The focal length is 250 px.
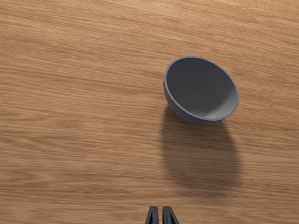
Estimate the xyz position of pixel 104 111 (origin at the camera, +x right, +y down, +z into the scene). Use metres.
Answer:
(-0.061, 0.000, 0.343)

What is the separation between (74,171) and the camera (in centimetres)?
29.0

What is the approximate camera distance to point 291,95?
46.3cm

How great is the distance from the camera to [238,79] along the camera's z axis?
1.471 feet

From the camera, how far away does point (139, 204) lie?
0.946ft

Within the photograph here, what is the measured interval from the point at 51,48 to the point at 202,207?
0.307 meters

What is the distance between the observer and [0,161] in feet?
0.903

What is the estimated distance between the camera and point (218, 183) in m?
0.330

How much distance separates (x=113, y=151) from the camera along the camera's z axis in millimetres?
316

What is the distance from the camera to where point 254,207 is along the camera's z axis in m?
0.325

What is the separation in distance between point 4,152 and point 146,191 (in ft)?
0.551

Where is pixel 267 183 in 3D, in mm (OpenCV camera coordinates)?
(163, 100, 349)

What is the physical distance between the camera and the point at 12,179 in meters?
0.268

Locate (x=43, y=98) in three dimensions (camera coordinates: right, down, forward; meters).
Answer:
(-0.139, -0.017, 0.330)

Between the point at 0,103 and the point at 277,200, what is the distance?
15.04 inches

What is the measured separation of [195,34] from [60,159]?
335mm
